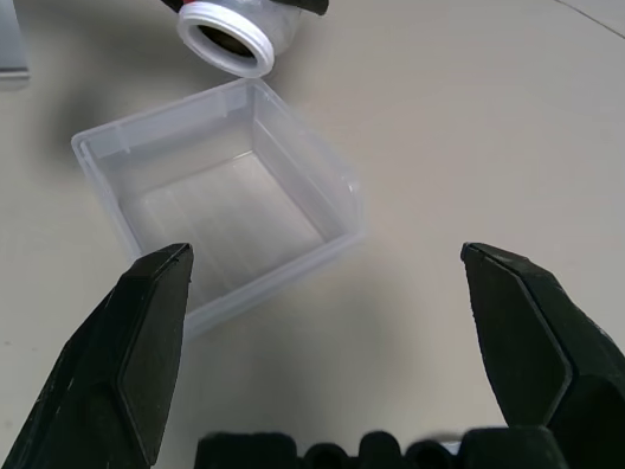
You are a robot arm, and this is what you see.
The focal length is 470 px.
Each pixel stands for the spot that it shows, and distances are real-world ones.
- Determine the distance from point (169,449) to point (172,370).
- 10.0 centimetres.
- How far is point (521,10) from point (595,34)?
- 6.8 centimetres.
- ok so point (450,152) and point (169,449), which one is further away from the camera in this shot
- Point (450,152).
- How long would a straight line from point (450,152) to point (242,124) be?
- 13.4 centimetres.
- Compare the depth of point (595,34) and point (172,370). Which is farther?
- Point (595,34).
